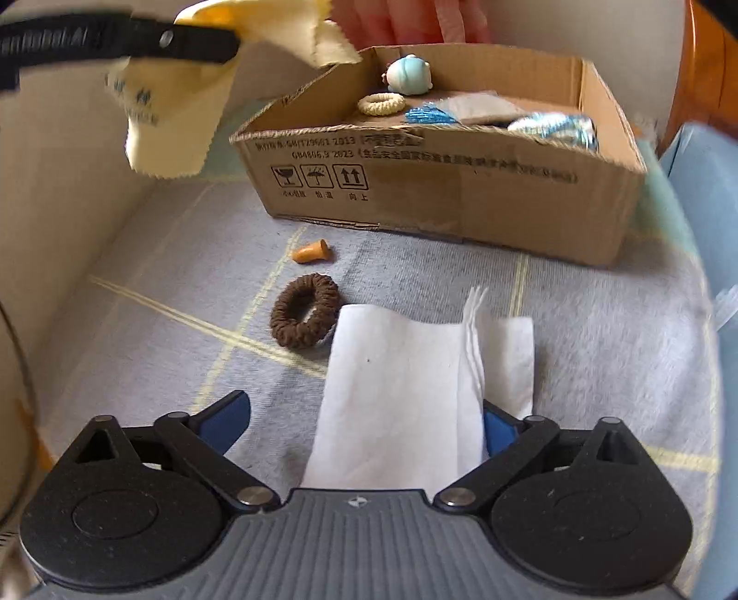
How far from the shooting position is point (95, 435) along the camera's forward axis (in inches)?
2.71

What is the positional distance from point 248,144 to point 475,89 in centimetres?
27.4

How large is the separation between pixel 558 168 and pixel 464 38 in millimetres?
702

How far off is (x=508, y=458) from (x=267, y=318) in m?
0.170

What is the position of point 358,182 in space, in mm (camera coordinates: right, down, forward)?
(0, -82, 198)

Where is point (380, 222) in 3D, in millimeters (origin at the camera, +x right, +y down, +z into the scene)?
(15, -62, 222)

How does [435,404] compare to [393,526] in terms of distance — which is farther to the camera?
[435,404]

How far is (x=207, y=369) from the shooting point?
198mm

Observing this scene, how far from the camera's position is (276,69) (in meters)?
0.501

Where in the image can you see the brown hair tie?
(302, 309)

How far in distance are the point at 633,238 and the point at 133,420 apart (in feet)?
1.201

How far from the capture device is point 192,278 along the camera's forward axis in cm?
24.8

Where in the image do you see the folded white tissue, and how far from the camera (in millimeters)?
[415,383], 143 millimeters

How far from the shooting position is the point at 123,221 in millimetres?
346

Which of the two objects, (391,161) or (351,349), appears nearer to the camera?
(351,349)

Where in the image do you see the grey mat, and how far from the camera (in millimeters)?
[600,332], 156 millimeters

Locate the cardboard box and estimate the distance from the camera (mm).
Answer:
(443, 184), 174 mm

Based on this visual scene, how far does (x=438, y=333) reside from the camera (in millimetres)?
154

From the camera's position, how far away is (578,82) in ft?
0.798

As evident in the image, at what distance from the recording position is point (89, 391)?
20.9cm

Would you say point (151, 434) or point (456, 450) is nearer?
point (151, 434)
